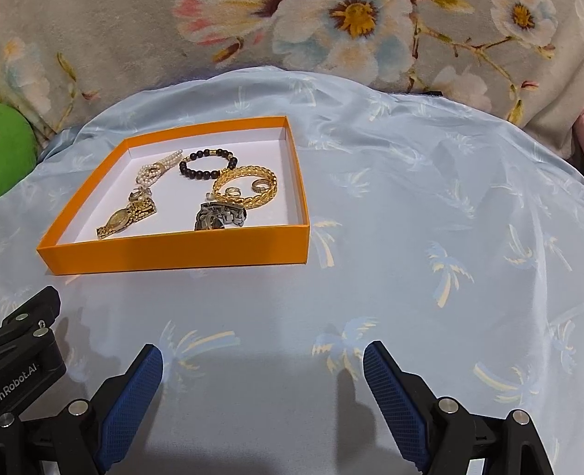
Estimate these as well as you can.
(1) Which one is less deep in the scene, the orange box at 178,250 or pixel 345,464? Reply in plain English.
Solution: Looks like pixel 345,464.
(2) Estimate how far from the lens the silver watch at 220,218 is. Reply in plain English.
Solution: It's about 20.8 centimeters away.
(3) What's the depth to the gold watch at 125,218? Reply in plain English.
Solution: Its depth is about 21.5 centimeters.
(4) I want to know how far pixel 30,152 is from the camera. Reply in plain English.
Solution: The camera is 36.5 centimeters from pixel 30,152.
(5) Do you think pixel 161,123 or pixel 168,208 is closer to the camera? Reply in plain English.
Solution: Pixel 168,208 is closest.
(6) By what amount is pixel 495,166 deeper than pixel 287,222? Reply in plain English.
Solution: Something like 5.1 centimeters.
